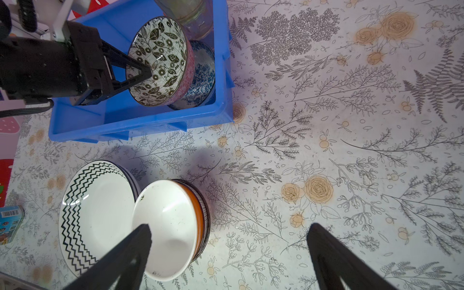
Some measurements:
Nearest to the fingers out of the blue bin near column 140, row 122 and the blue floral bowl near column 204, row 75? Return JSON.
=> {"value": "blue bin"}
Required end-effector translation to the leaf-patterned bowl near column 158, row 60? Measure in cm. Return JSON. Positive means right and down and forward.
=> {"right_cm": -11.5, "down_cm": -7.8, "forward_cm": 24.1}
